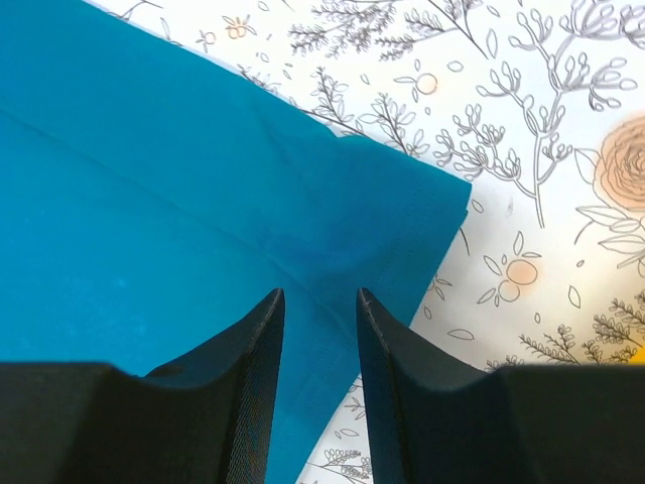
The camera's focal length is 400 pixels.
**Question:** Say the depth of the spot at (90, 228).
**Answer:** 21.8 cm

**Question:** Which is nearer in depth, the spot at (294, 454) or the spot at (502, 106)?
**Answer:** the spot at (502, 106)

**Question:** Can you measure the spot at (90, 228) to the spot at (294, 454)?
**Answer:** 16.5 cm

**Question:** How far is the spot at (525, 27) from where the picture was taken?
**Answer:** 16.5 cm

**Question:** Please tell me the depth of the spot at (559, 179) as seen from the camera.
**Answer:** 16.8 cm

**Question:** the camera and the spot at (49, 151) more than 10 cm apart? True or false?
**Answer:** true

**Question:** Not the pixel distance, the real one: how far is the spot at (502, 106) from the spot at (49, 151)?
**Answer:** 23.4 cm

